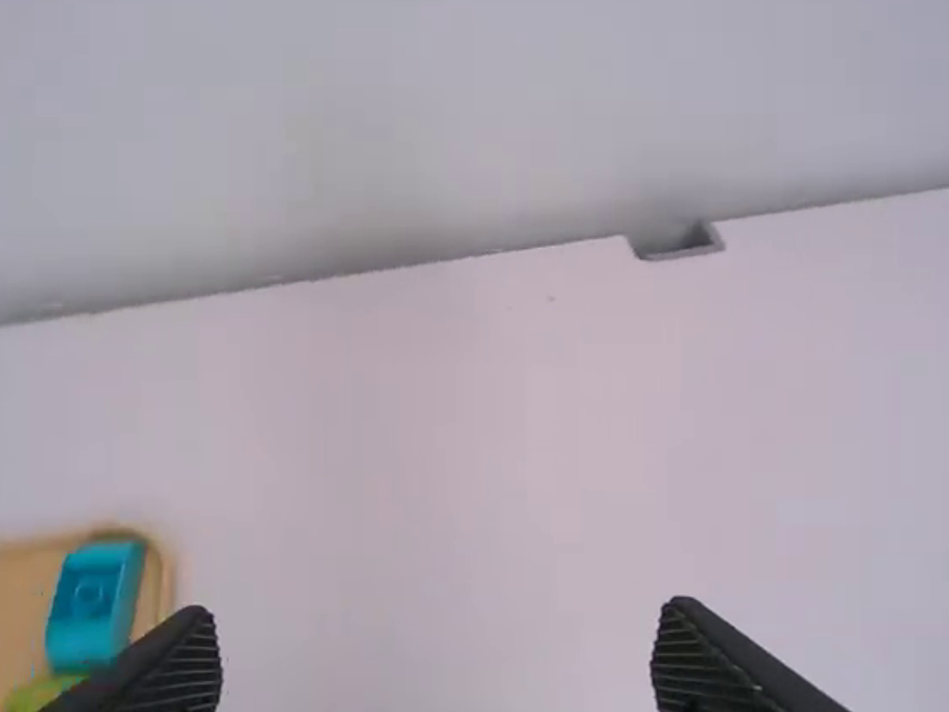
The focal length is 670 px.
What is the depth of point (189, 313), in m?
0.460
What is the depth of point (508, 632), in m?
0.326
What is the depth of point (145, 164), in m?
0.412
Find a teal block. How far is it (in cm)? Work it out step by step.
Position in the image: (95, 604)
Endpoints: (82, 672), (103, 542)
Apparent size = √((103 - 82)² + (672 - 542)²) = 132 px
True size ≈ 6.1 cm
Depth = focal length · true size / apparent size = 670 · 6.1 / 132 = 31.0 cm
